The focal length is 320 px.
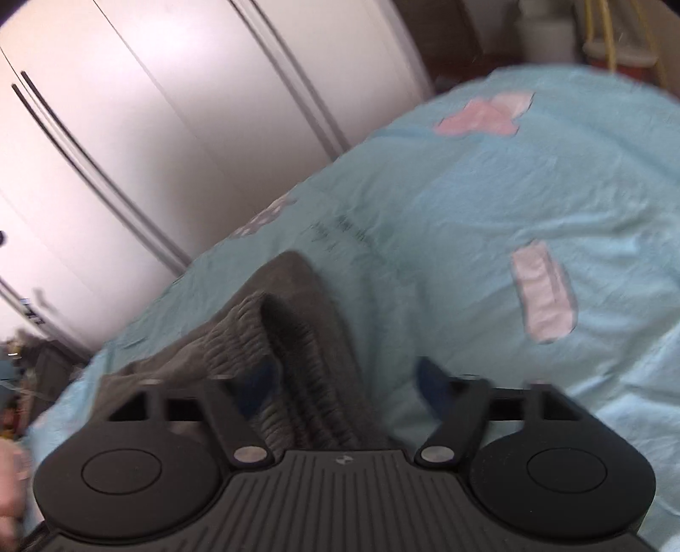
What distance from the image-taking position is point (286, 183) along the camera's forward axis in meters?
1.202

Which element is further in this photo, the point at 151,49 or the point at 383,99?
the point at 383,99

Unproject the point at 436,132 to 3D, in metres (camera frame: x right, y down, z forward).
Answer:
(0.122, -0.212, 0.383)

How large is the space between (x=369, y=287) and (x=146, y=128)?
108.4 cm

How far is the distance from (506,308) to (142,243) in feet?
4.235

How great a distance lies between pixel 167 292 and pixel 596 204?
60.2 cm

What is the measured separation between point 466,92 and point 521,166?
0.912 feet

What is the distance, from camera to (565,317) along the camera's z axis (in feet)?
0.545

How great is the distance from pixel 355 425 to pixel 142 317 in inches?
19.22

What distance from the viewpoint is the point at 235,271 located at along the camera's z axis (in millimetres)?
415

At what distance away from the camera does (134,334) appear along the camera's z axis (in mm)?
463

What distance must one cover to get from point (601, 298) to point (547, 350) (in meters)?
0.054

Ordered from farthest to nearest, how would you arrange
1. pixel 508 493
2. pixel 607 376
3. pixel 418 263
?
pixel 418 263
pixel 607 376
pixel 508 493

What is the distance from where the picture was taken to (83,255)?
96.4 centimetres

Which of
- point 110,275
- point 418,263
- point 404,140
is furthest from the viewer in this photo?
point 110,275

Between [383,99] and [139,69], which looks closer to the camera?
[139,69]

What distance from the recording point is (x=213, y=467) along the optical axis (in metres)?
0.050

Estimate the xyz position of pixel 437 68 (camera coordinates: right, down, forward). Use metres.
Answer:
(0.864, -2.110, 2.417)

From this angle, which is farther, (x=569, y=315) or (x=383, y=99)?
(x=383, y=99)

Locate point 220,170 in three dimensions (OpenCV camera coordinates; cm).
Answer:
(-47.1, -43.9, 106.0)

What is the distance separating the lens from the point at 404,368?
203mm

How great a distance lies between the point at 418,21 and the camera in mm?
2197

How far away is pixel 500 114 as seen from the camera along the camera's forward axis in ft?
1.100
